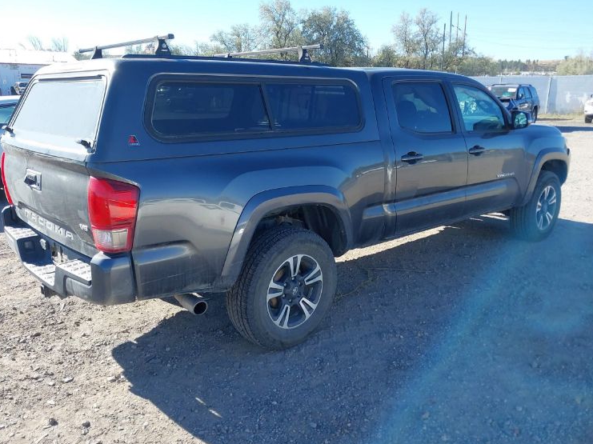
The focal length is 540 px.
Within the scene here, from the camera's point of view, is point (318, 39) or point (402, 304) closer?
point (402, 304)

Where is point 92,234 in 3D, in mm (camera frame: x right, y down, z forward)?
(-1161, 68, 3043)

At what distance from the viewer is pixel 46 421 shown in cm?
315

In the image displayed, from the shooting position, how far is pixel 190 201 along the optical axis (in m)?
3.16

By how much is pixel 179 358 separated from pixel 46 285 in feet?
3.39

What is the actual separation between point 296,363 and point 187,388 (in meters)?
0.76

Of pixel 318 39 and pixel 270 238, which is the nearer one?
pixel 270 238

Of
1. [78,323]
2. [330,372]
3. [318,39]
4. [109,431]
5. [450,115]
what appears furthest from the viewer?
[318,39]

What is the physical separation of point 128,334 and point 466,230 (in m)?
4.41

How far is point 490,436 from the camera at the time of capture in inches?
117

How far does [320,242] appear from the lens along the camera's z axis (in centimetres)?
393

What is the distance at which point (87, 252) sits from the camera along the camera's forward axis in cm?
322

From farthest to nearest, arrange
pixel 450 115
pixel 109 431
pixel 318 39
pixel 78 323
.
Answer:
pixel 318 39 → pixel 450 115 → pixel 78 323 → pixel 109 431

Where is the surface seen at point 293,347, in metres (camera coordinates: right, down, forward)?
(-0.02, 0.92, 3.95)

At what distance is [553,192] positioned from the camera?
21.0 ft

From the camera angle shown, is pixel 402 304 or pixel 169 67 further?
pixel 402 304

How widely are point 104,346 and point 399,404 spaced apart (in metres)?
2.19

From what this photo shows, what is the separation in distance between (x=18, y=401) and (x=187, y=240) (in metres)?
1.47

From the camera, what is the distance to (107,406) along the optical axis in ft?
10.8

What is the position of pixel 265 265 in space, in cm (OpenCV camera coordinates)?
(-21, 29, 361)

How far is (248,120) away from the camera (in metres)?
3.64

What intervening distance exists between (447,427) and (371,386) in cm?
56

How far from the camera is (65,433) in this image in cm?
304
